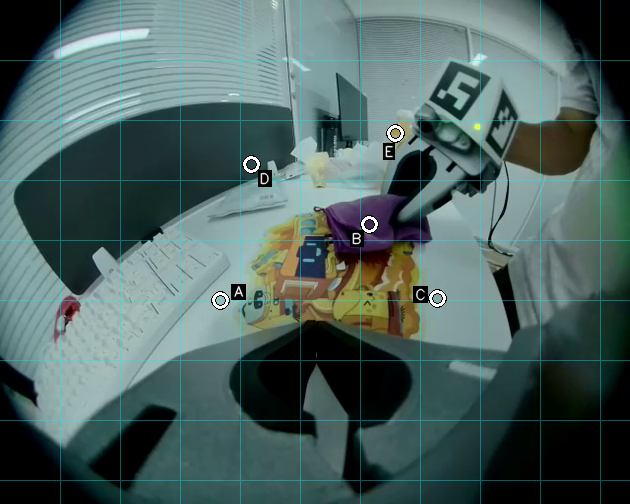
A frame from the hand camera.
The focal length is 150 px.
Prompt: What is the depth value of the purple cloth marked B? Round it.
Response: 17 centimeters

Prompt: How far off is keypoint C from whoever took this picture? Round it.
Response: 13 centimeters

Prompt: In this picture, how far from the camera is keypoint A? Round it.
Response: 13 centimeters

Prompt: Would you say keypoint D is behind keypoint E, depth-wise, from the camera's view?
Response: yes

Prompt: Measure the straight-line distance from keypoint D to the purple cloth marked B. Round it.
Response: 46 centimeters

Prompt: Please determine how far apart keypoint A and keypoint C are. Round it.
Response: 23 centimeters

